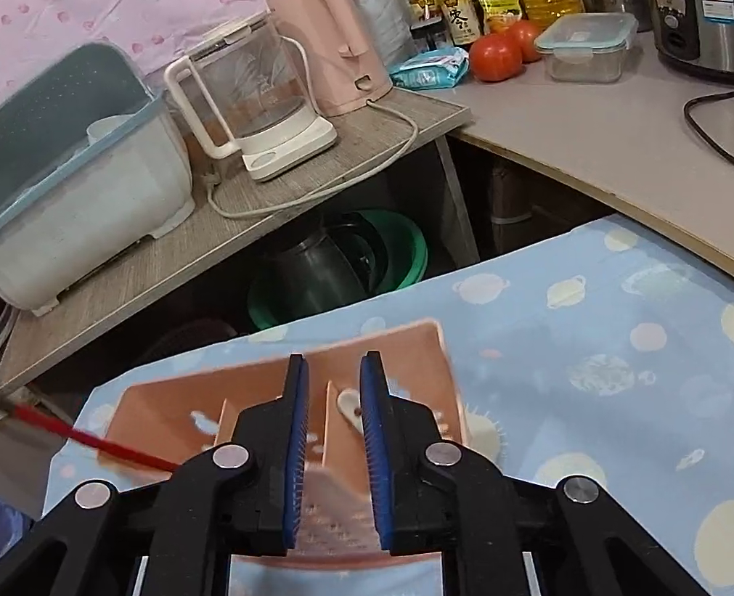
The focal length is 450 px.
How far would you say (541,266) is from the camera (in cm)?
40.7

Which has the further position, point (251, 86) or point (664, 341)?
point (251, 86)

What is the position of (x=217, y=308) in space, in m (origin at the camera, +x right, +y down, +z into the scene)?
(-0.289, 0.024, 0.843)

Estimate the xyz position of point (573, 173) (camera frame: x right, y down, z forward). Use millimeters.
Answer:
(220, -126, 426)

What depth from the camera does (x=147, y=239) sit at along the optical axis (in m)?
0.64

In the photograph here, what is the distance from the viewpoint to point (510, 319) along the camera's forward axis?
14.72 inches

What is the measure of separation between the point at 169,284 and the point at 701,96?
744 mm

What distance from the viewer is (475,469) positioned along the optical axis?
0.07 m

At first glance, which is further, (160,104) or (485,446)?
(160,104)

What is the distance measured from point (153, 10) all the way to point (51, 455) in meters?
0.85

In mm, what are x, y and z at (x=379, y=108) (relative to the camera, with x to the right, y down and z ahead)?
(23, -299, 672)

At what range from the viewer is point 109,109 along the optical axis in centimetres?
64.4

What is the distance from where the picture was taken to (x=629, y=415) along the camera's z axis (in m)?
0.26

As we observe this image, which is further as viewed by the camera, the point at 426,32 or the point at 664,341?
the point at 426,32

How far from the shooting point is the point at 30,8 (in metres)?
0.51

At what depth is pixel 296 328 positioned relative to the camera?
463mm

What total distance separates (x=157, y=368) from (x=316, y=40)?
0.54 metres

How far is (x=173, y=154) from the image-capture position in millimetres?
578

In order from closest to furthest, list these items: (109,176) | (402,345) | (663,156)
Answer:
(402,345) < (663,156) < (109,176)

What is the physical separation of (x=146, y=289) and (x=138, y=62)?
47.2cm

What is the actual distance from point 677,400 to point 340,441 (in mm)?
233

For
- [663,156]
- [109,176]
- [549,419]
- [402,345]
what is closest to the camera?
[402,345]

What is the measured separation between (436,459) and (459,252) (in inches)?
29.39
